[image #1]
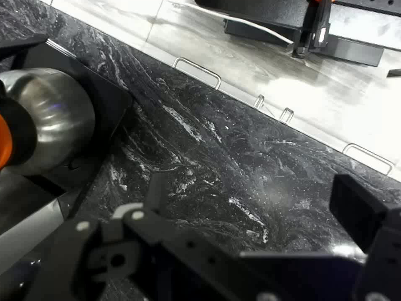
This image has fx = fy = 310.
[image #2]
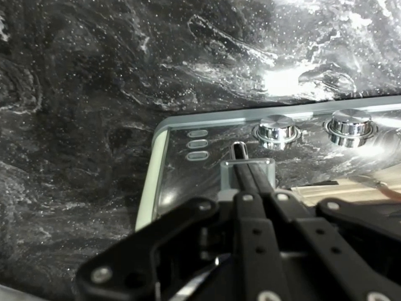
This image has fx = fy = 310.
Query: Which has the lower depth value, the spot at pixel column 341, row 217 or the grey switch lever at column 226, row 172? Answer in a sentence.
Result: Measured from the camera, the closer of the spot at pixel column 341, row 217 and the grey switch lever at column 226, row 172 is the spot at pixel column 341, row 217.
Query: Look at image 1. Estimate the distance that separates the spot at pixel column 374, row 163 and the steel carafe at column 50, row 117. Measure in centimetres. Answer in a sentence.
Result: The actual distance between the spot at pixel column 374, row 163 and the steel carafe at column 50, row 117 is close to 51.8 cm.
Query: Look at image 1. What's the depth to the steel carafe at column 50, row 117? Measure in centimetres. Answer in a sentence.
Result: The camera is separated from the steel carafe at column 50, row 117 by 44.0 cm.
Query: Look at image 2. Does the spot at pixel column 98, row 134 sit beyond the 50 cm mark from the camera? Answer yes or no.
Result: No
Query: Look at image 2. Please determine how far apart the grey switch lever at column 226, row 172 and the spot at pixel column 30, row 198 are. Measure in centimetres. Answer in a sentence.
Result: A string stretched from the grey switch lever at column 226, row 172 to the spot at pixel column 30, row 198 would measure 28.1 cm.
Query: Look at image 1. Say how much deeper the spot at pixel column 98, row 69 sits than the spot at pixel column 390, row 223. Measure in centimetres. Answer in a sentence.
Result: Relative to the camera, the spot at pixel column 98, row 69 is deeper than the spot at pixel column 390, row 223 by 42.7 cm.
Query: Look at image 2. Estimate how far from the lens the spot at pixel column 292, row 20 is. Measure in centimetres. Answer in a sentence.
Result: The depth of the spot at pixel column 292, row 20 is 25.8 cm.
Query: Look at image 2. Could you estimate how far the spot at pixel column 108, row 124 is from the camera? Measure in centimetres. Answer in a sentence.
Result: From where the picture was taken, the spot at pixel column 108, row 124 is about 30.1 cm away.
